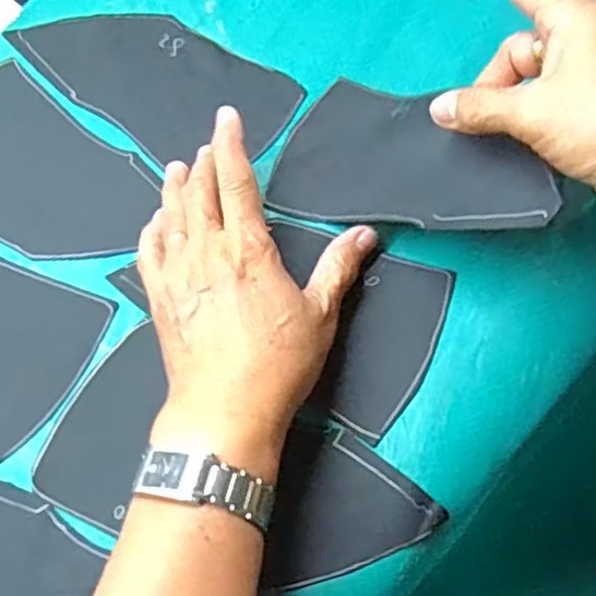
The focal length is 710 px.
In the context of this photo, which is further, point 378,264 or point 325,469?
point 378,264

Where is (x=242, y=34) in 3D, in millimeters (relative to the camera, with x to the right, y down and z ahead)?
(-34, -163, 443)

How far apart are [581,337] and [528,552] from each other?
0.163m

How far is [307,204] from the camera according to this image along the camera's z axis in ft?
1.265

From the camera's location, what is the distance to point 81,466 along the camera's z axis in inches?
13.61

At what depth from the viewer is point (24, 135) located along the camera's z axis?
1.349 ft

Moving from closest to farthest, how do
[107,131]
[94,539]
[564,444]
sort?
[94,539], [107,131], [564,444]

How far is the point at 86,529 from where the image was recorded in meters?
0.332

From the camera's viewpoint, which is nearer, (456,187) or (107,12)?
(456,187)

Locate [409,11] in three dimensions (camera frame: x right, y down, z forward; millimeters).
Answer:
(69, -177, 444)

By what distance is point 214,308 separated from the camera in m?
0.325

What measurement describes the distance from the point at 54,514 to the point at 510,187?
262 mm

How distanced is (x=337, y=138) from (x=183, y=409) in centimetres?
18.6

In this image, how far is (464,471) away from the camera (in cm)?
34.0

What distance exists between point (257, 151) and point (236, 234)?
8.9cm

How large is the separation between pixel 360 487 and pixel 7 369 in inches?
7.34

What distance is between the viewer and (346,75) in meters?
0.426

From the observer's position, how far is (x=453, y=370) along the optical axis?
35.0cm

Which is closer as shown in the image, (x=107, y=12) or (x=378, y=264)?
(x=378, y=264)

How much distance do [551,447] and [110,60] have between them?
14.43 inches

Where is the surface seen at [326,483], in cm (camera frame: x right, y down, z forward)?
(1.4, 8.7, 33.6)

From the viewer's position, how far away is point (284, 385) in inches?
12.19

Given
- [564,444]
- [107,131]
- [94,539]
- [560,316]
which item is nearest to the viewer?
[94,539]
